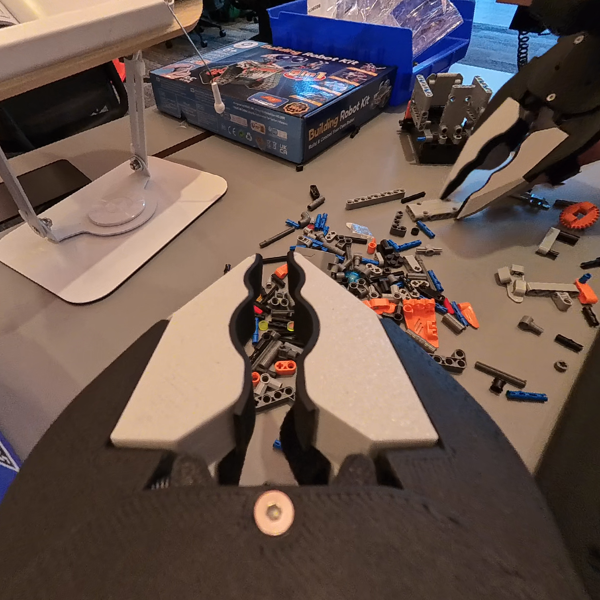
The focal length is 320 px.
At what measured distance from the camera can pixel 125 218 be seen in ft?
1.091

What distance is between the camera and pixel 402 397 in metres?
0.074

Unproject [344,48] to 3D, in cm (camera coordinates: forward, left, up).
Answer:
(50.8, -6.8, 40.3)

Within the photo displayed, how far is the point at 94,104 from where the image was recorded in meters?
1.137

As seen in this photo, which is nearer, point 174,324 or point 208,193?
point 174,324

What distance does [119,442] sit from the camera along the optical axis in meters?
0.061

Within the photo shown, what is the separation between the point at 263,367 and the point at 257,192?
0.233m

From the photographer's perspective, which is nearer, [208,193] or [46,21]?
[46,21]

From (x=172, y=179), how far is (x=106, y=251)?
0.138 m

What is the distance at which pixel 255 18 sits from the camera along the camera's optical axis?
358.3 centimetres

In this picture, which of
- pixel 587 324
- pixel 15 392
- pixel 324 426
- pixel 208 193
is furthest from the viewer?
pixel 208 193

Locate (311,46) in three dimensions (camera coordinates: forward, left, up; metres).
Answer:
(0.540, -0.017, 0.435)

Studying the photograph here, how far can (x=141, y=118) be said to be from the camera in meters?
0.332

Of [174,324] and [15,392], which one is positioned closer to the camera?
[174,324]

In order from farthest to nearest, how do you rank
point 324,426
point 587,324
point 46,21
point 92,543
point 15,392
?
point 587,324, point 15,392, point 46,21, point 324,426, point 92,543

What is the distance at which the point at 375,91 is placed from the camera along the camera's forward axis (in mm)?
466

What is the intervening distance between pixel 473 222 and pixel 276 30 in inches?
20.03

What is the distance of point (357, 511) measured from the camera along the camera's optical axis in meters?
0.051

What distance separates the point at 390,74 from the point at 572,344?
43.1 centimetres

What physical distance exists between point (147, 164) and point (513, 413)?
439mm

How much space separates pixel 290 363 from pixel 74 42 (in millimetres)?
272

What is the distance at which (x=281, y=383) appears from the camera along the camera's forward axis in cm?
22.6

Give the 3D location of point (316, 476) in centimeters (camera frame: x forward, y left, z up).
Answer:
(19.7, -0.9, -10.6)
